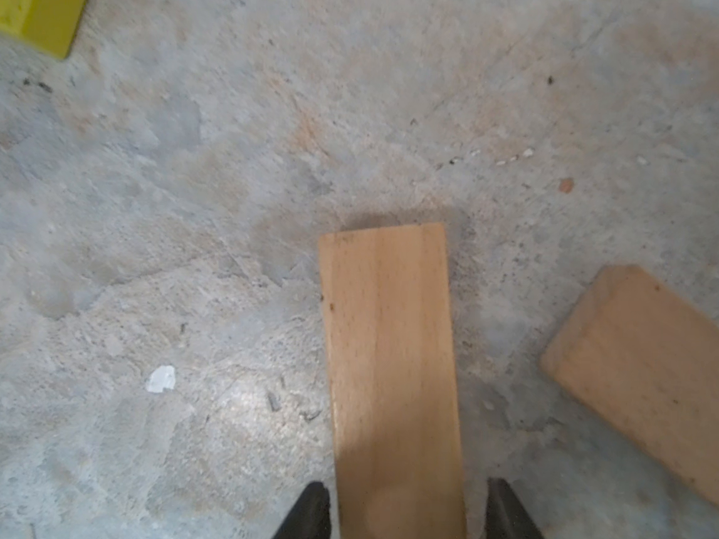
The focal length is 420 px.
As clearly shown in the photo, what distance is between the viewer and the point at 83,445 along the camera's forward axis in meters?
0.13

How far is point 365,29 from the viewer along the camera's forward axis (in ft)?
0.37

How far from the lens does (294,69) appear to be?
11.6cm

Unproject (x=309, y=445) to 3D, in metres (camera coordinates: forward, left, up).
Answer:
(0.117, 0.013, -0.044)

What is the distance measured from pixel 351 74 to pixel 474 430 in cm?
9.3

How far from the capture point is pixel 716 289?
9.6cm

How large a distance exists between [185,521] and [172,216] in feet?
0.26

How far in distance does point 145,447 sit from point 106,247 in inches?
2.10

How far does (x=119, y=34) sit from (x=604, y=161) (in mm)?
137

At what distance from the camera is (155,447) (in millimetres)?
126

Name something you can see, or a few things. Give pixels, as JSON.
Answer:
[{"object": "tan block", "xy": [395, 380]}]

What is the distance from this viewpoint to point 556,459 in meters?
0.10

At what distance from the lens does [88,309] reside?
129 mm

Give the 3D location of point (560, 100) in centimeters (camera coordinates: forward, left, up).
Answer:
(10.2, -5.2, 4.0)

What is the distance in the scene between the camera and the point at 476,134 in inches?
4.21

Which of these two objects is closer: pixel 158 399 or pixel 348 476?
pixel 348 476

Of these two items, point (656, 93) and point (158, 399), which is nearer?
point (656, 93)
